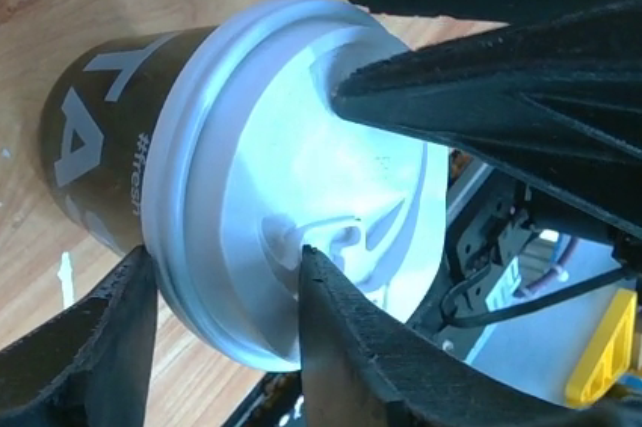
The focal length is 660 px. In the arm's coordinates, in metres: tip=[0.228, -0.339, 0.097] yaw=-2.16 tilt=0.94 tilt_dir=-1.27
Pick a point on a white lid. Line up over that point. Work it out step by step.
White lid: pixel (292, 180)
Where the gripper would land: (227, 262)
Gap right in the picture ≈ 0.005 m
Gap up in the picture ≈ 0.020 m
Picture right, in the arm's axes = (cos(yaw), sin(yaw)) = (cos(-2.16), sin(-2.16)) = (-0.556, -0.831)
Picture up, in the arm's axes = (-sin(yaw), cos(yaw)) = (0.831, -0.556)
Move = gap right × picture right + gap up × picture up = 0.005 × (-0.556, -0.831) + 0.020 × (0.831, -0.556) = (0.014, -0.015) m
Goal = tip + move = (0.228, -0.339) + (0.014, -0.015) = (0.242, -0.354) m
Length of the move = √(0.014² + (-0.015)²) = 0.021 m
Lined up to begin with (within 0.02 m)? 0.021 ≥ 0.02, so no
